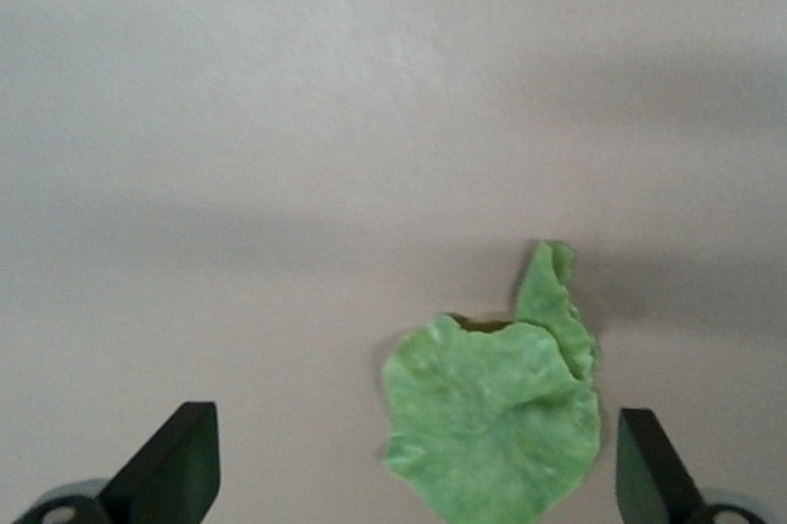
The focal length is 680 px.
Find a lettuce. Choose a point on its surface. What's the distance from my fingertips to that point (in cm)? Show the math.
Where the fingertips would meet: at (419, 441), depth ≈ 16.4 cm
Lettuce: at (495, 430), depth ≈ 31.8 cm
Ahead = object depth - fingertip depth = 31.8 - 16.4 = 15.4 cm
Right of the fingertips ≈ 2.6 cm
Down from the fingertips ≈ 5.3 cm
Total distance = sqrt(ahead^2 + right^2 + down^2) = sqrt(15.4^2 + 2.6^2 + 5.3^2) = 16.5 cm
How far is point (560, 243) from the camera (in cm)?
30.5
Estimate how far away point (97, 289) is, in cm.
33.4
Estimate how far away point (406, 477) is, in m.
0.333
